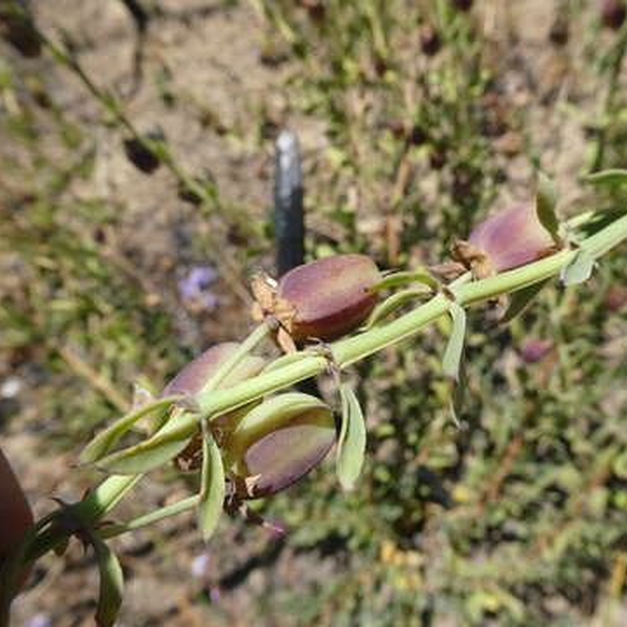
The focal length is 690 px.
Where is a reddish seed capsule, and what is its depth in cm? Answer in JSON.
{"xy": [321, 296], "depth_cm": 6.8}
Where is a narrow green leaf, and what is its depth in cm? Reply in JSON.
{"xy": [211, 485], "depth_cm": 6.1}
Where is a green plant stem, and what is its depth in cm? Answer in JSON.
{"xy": [150, 518], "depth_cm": 6.2}
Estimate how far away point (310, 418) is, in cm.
6.8
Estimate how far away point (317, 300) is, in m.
0.068
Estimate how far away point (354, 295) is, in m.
0.069
